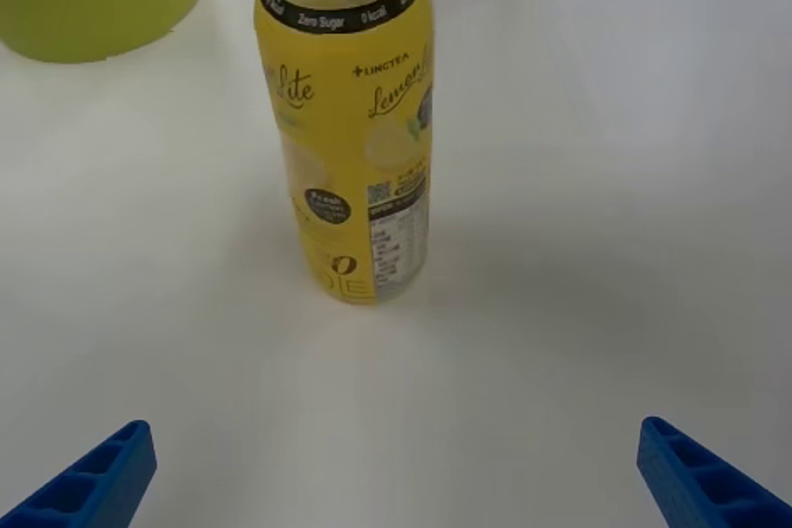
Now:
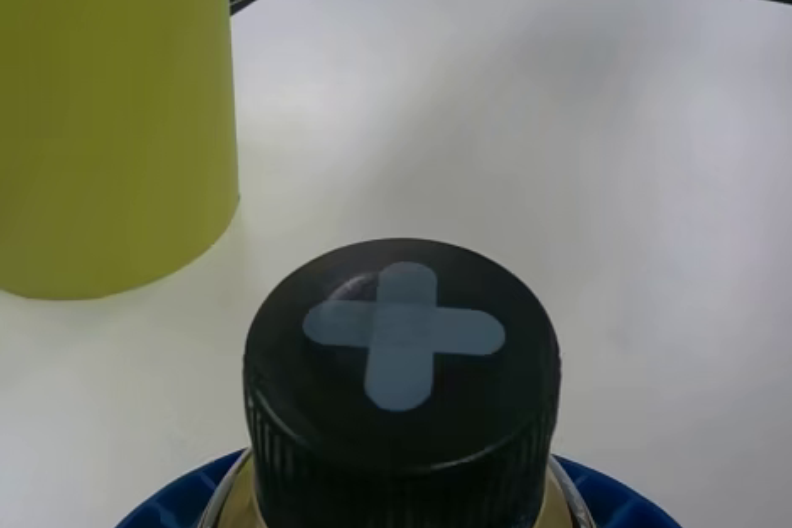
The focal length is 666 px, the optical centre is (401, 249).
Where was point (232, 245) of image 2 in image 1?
[206, 9]
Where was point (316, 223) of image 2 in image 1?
out of view
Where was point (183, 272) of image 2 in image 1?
[174, 31]
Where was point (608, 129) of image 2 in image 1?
out of view
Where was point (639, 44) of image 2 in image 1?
out of view
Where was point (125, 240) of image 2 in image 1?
[129, 2]
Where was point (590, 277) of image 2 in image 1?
out of view
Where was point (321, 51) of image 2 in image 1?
out of view
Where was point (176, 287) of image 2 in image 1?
[172, 41]
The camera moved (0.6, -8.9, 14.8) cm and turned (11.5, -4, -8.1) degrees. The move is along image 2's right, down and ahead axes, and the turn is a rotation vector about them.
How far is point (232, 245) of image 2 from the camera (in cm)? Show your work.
In image 1: (206, 9)
Lens distortion: small
With the camera's turn undone = (206, 9) rotated by (-11.5, 4, 8.1) degrees = (288, 134)
Parallax in y = 134 - 245 = -111 px
Pixels from centre = 134 - 249 = -115 px
Depth = (focal length * move down - pixels from centre * move ahead) / parallax = (666 * (-8.9) - (-115) * 14.8) / (-111) = (-5927.4 - (-1702)) / (-111) = -4225.4 / (-111) = 38.1 cm
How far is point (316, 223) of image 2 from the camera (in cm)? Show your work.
In image 1: out of view, so can't triangulate
Depth by eye: about 39.1 cm
